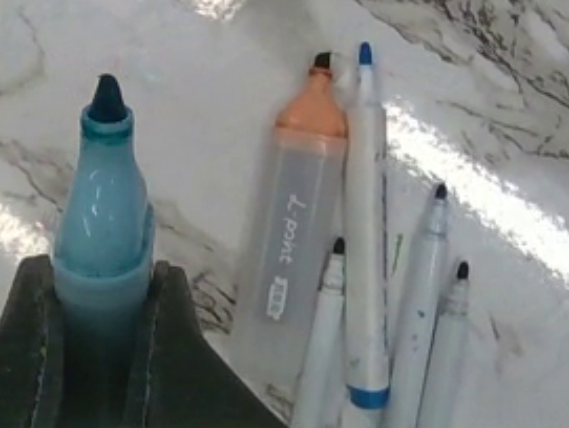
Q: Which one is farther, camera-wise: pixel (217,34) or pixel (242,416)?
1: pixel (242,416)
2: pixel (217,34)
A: 2: pixel (217,34)
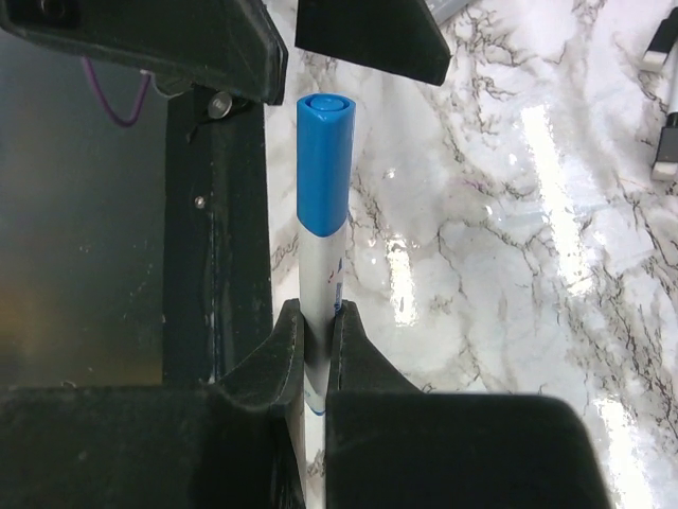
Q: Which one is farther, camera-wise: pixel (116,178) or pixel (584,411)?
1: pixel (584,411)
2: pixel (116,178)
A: 2: pixel (116,178)
